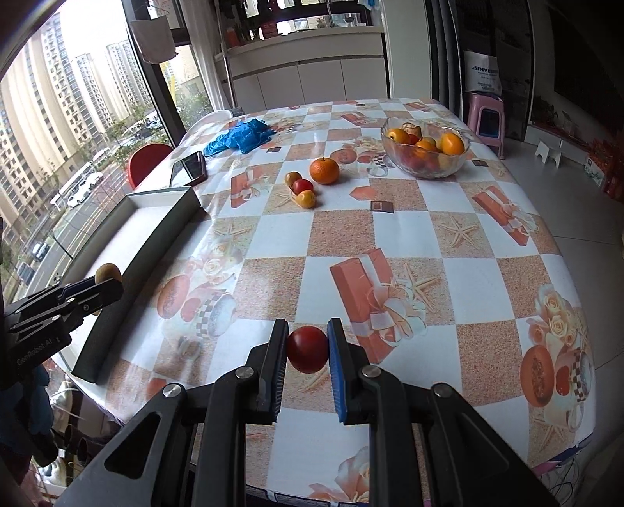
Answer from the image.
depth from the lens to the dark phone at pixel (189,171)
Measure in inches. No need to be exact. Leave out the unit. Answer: 16
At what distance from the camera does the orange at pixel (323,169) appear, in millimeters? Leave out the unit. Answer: 275
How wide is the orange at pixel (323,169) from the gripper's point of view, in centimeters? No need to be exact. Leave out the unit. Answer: 4
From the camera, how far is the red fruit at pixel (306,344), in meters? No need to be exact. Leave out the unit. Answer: 0.10
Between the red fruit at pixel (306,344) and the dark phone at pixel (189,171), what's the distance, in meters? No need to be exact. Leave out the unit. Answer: 0.43
